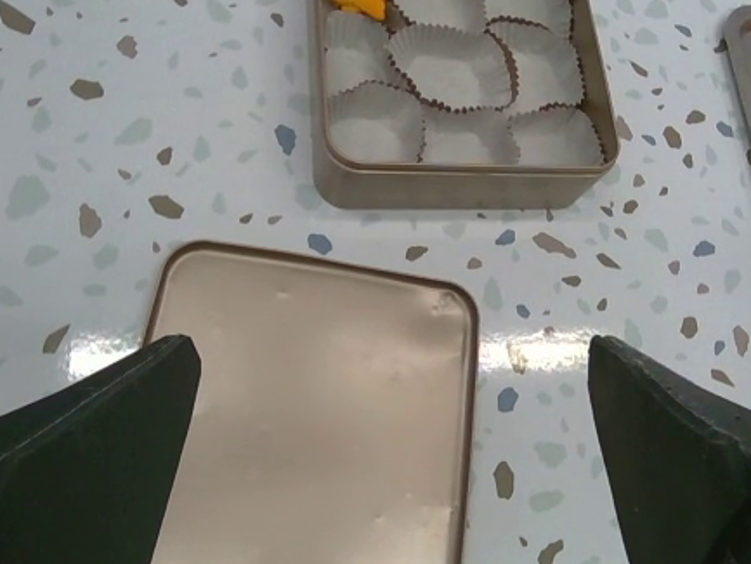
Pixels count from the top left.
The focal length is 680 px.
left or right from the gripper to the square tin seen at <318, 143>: left
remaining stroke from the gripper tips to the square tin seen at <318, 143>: 8.9 in
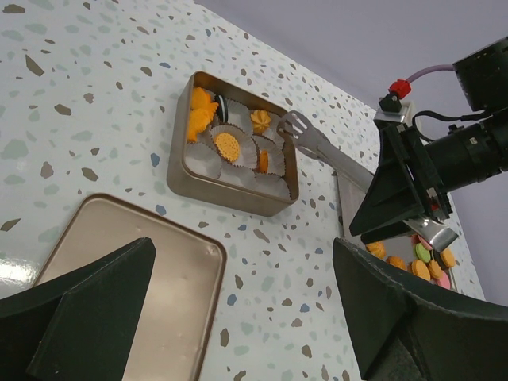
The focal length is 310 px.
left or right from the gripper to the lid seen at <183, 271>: left
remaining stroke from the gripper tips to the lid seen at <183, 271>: 3.9 in
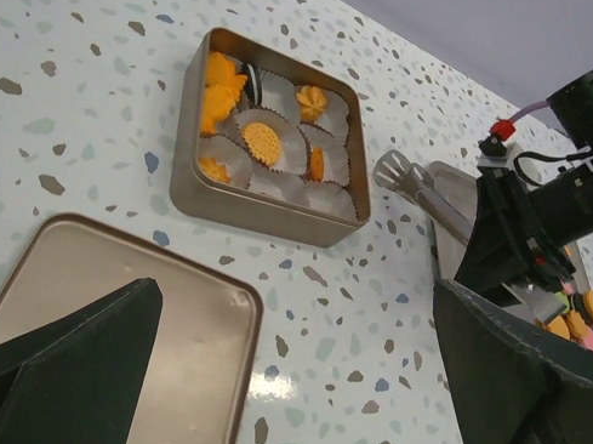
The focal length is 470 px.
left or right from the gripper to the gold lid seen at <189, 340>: left
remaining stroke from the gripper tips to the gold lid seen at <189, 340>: 3.6 in
